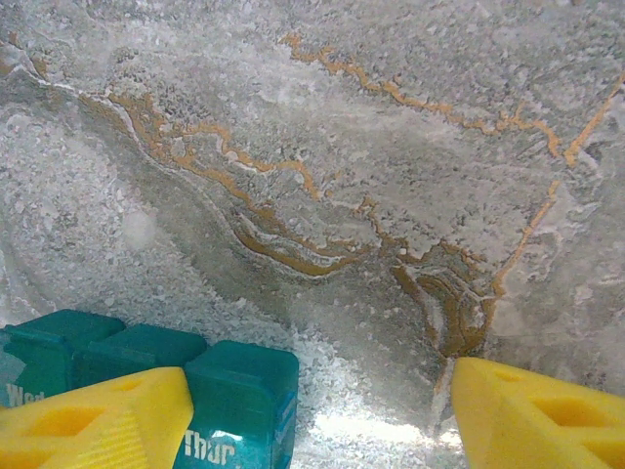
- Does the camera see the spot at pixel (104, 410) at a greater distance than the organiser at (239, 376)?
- no
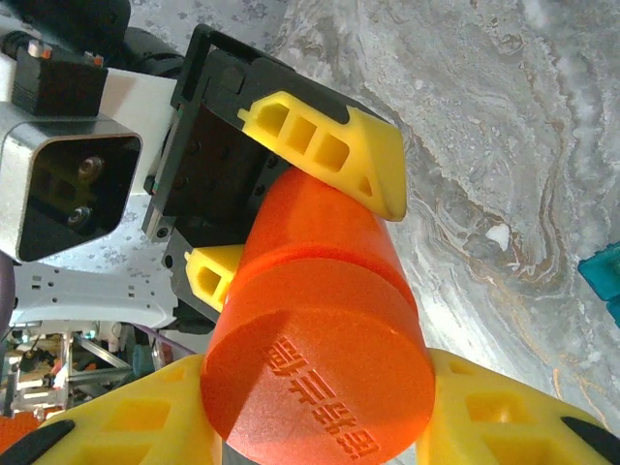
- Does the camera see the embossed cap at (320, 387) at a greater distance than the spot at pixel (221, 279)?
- no
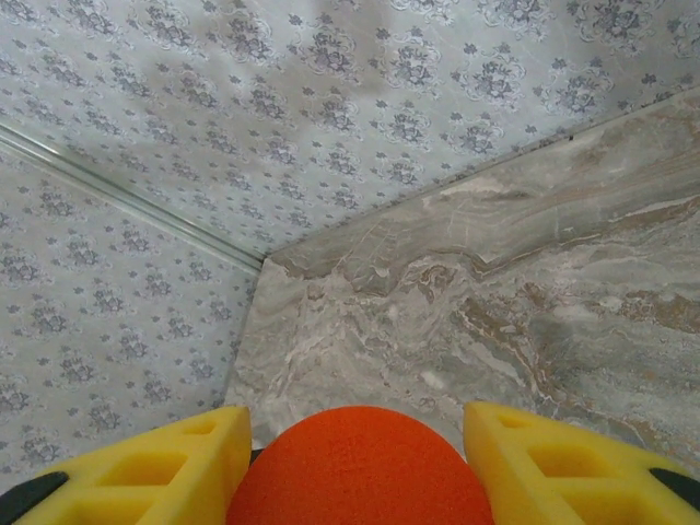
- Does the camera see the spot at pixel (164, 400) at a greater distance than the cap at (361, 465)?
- yes
